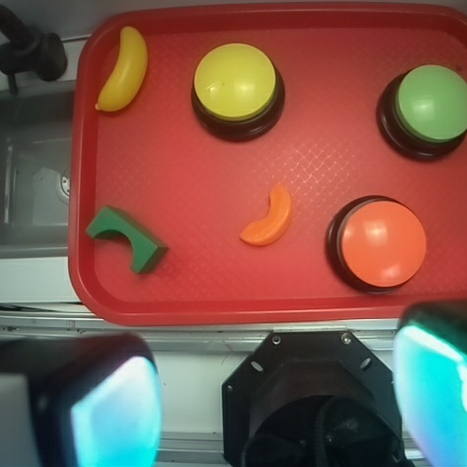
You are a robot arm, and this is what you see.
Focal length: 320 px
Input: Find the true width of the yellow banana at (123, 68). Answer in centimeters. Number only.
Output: 2.7
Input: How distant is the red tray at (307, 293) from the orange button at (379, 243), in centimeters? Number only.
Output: 7.8
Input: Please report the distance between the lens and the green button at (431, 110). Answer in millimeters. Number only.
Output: 274
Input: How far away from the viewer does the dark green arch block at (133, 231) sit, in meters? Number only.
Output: 0.260
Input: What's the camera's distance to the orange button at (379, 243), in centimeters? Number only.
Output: 26.6
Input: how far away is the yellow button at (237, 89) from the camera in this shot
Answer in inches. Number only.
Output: 10.5
